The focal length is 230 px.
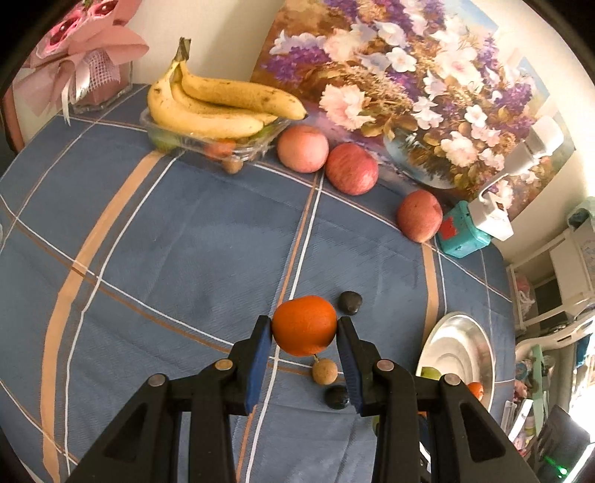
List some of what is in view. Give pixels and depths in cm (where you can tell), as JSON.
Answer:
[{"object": "clear plastic tray", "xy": [238, 145]}, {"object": "pink wrapped bouquet", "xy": [81, 48]}, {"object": "tan longan", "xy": [324, 370], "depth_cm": 19.1}, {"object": "blue plaid tablecloth", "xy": [167, 242], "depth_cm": 20.5}, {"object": "orange fruit", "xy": [304, 325], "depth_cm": 10.8}, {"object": "floral painting", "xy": [409, 74]}]

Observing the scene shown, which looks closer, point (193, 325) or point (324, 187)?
point (193, 325)

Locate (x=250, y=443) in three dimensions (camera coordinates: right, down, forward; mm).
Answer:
(-46, 167, 156)

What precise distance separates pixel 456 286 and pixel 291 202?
0.310m

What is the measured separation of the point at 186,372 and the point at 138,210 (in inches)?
7.03

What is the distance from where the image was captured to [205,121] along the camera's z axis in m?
0.208

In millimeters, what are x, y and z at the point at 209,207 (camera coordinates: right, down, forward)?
(-102, -59, 237)

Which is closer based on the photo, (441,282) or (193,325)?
(193,325)

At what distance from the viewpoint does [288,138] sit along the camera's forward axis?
0.885ft

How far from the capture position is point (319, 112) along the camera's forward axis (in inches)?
11.35

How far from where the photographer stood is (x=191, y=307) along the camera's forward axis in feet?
0.627

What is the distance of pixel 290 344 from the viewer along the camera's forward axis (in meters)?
0.109

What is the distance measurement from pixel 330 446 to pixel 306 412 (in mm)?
51

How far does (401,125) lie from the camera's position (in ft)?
0.912

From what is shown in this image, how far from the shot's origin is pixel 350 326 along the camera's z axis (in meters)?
0.106

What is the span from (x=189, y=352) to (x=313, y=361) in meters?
0.118

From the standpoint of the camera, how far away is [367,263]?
0.908ft
